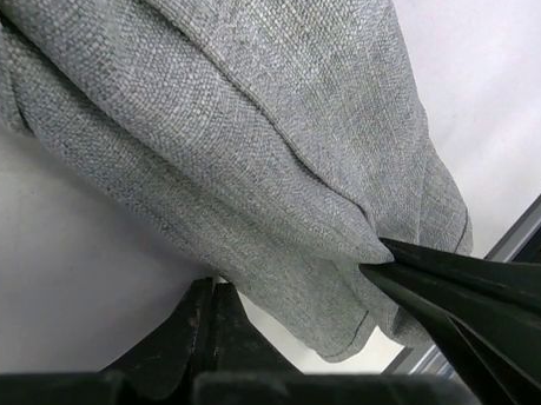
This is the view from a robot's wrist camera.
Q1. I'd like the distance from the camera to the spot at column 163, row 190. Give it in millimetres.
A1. 110 millimetres

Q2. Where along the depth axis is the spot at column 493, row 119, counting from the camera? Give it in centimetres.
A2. 26.7 centimetres

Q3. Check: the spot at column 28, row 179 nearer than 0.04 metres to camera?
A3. No

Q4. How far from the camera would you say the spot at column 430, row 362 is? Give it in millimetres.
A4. 305 millimetres

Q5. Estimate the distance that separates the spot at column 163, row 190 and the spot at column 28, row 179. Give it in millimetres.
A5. 30 millimetres

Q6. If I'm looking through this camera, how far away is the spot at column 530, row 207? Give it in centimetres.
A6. 39.0 centimetres

